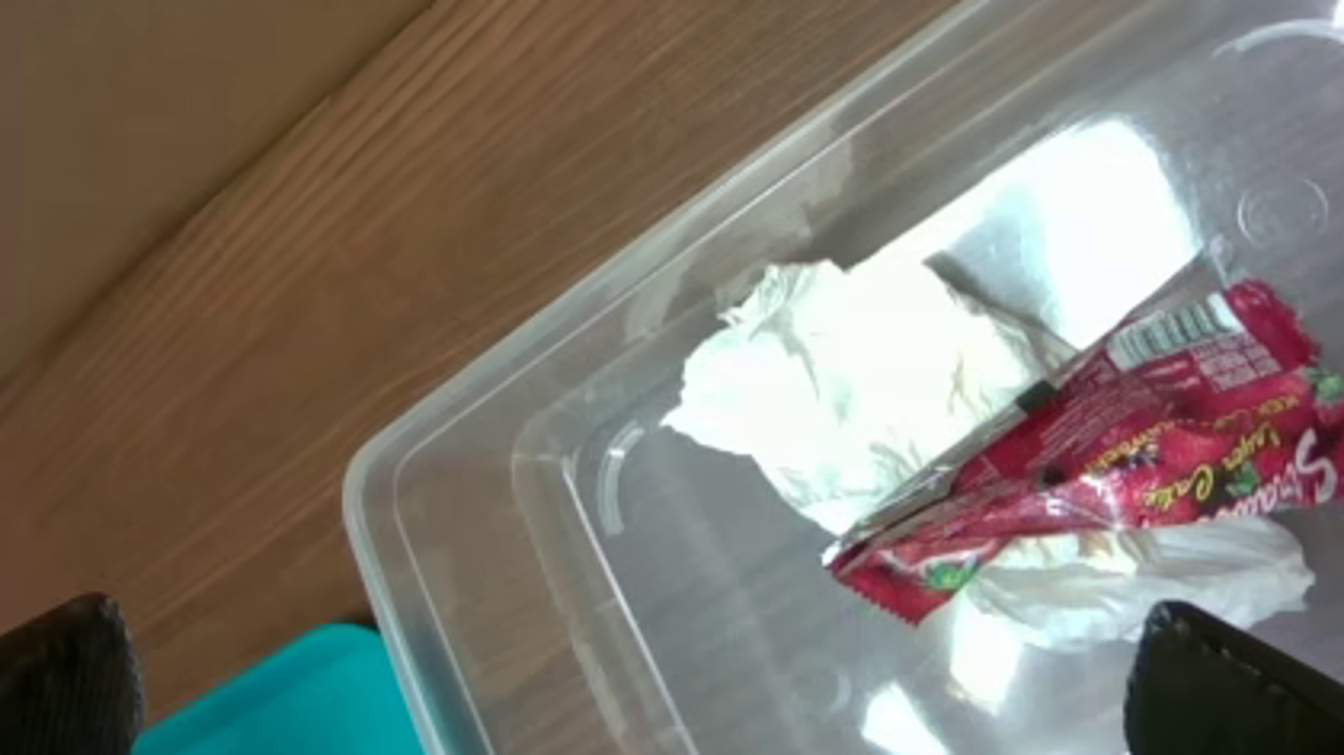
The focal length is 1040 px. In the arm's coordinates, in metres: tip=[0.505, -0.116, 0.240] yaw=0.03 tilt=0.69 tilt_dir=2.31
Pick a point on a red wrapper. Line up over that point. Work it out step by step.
Red wrapper: pixel (1201, 423)
Going straight down, the gripper lands at: (982, 464)
Error right in the picture ≈ 0.048 m
Error up in the picture ≈ 0.011 m
Picture right, in the arm's axes = (cos(yaw), sin(yaw)) = (cos(0.03), sin(0.03)) = (1.000, 0.030)
Picture up, in the arm's axes = (-sin(yaw), cos(yaw)) = (-0.030, 1.000)
Move = error right × picture right + error up × picture up = 0.048 × (1.000, 0.030) + 0.011 × (-0.030, 1.000) = (0.048, 0.012) m
Goal = tip + move = (0.505, -0.116) + (0.048, 0.012) = (0.553, -0.104) m
Length of the move = √(0.048² + 0.012²) = 0.049 m
Lined up already (within 0.02 m)? 0.049 ≥ 0.02, so no
